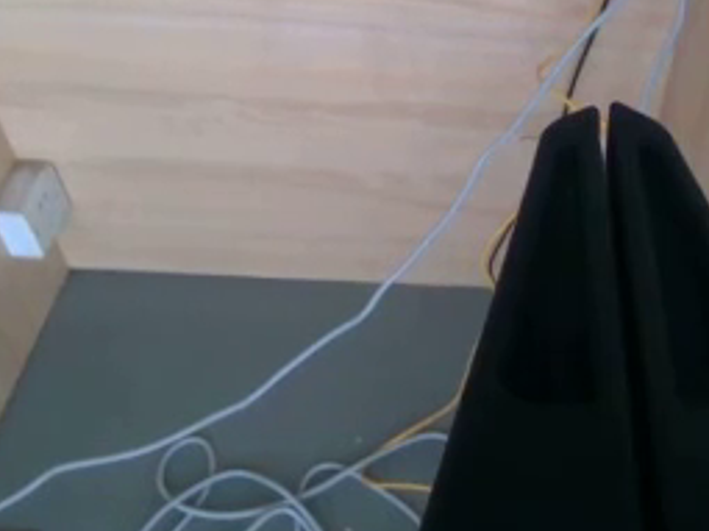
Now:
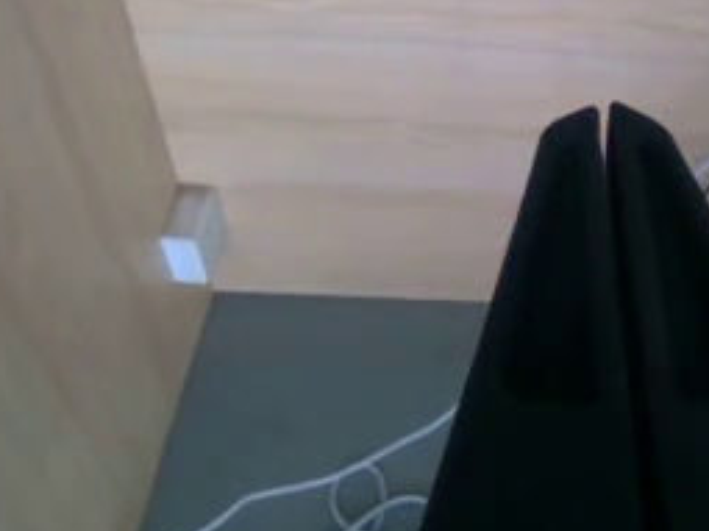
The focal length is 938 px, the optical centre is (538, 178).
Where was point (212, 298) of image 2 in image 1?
[67, 275]
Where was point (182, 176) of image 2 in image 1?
[18, 151]
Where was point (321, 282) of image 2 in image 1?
[175, 260]
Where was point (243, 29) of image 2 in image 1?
[52, 2]
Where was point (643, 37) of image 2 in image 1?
[450, 13]
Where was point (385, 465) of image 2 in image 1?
[212, 438]
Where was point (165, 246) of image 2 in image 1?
out of view
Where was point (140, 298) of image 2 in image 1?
out of view
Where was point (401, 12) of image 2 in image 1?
out of view
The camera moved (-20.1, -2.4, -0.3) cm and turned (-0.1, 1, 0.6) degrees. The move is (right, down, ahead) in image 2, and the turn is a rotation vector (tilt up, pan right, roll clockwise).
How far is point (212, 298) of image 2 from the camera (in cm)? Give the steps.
In image 1: (67, 275)
Lens distortion: small
With the camera's turn undone = (67, 275) rotated by (0.1, -1, -0.6) degrees = (47, 279)
Disparity in x = 47 - 212 = -165 px
Pixels from centre = 47 - 538 = -491 px
Depth = (focal length * move right - pixels from centre * move ahead) / disparity = (938 * (-20.1) - (-491) * (-0.3)) / (-165) = (-18853.8 - 147.3) / (-165) = -19001.1 / (-165) = 115.2 cm
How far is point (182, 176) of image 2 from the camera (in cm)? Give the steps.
In image 1: (18, 151)
Lens distortion: small
With the camera's turn undone = (18, 151) rotated by (0.1, -1, -0.6) degrees = (-4, 155)
Disparity in x = -4 - 182 = -186 px
Pixels from centre = -4 - 538 = -542 px
Depth = (focal length * move right - pixels from centre * move ahead) / disparity = (938 * (-20.1) - (-542) * (-0.3)) / (-186) = (-18853.8 - 162.6) / (-186) = -19016.4 / (-186) = 102.2 cm
